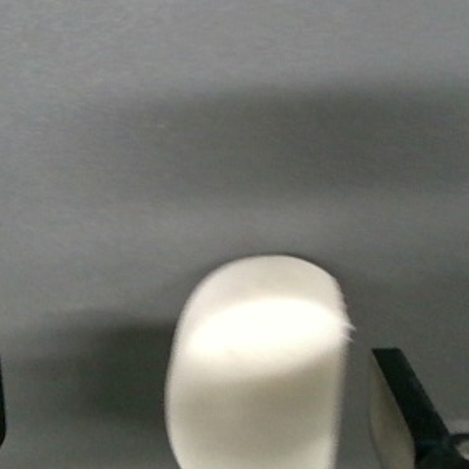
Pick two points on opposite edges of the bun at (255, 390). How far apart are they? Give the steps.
Actual span ≈ 4.4 cm
Edge pixels: (166, 379), (342, 402)
Span in pixels = √((342 - 166)² + (402 - 379)²) = 177 px
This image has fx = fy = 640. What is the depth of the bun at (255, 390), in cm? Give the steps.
Depth = focal length × actual span / span in pixels = 640 × 4.4 / 177 = 15.9 cm
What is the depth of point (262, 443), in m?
0.16
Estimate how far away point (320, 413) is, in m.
0.16
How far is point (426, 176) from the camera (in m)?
0.17
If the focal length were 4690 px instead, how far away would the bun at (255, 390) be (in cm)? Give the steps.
Depth = focal length × actual span / span in pixels = 4690 × 4.4 / 177 = 116.6 cm
